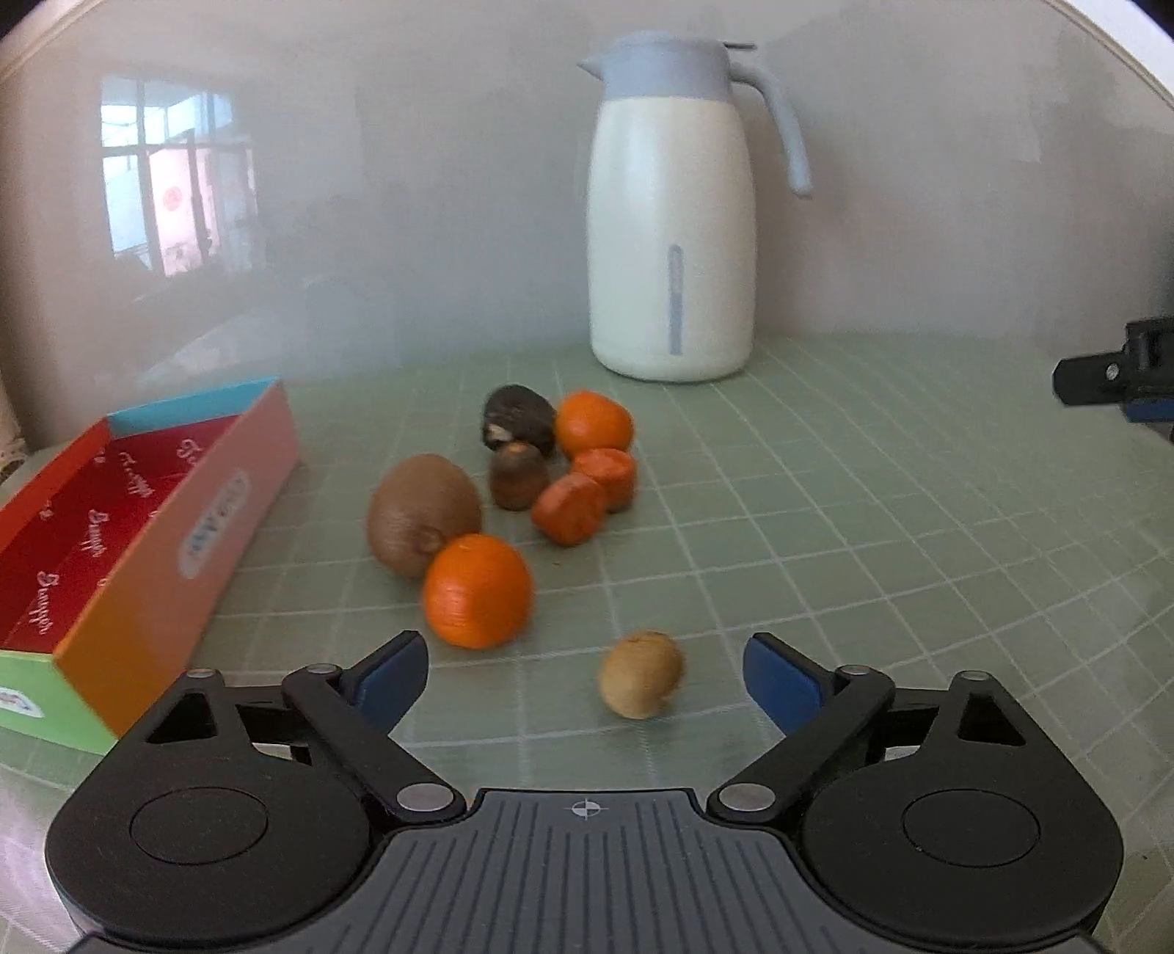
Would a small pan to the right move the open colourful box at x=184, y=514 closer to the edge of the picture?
Yes.
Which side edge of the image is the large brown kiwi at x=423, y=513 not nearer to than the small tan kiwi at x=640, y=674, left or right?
Right.
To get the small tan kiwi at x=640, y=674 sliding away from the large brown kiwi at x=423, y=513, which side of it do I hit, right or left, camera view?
Left.
